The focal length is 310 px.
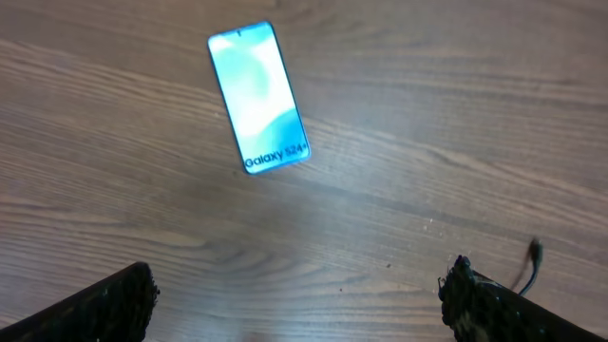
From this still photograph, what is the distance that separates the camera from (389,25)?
354 millimetres

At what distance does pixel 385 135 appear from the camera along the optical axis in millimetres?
354

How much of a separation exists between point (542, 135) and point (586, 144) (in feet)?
0.187

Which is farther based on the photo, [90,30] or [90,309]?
[90,30]

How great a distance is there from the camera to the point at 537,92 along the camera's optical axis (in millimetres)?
365

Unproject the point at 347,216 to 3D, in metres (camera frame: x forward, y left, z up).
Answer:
(0.352, -0.048, -0.051)

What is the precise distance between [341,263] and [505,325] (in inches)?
11.38

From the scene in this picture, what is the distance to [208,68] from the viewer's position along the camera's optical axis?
0.342m

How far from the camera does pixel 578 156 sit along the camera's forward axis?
0.369 metres

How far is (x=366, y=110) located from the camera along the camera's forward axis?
35.2 centimetres

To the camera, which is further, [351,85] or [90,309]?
[351,85]

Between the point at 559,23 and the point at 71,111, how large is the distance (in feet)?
1.876

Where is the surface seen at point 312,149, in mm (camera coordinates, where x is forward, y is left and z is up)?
(349, -8, 25)

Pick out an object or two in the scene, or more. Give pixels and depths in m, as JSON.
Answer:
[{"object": "wooden table", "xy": [428, 113], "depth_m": 0.357}]

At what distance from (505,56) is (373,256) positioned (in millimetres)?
283

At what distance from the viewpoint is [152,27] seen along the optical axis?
13.30 inches

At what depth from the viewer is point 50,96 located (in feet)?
1.088
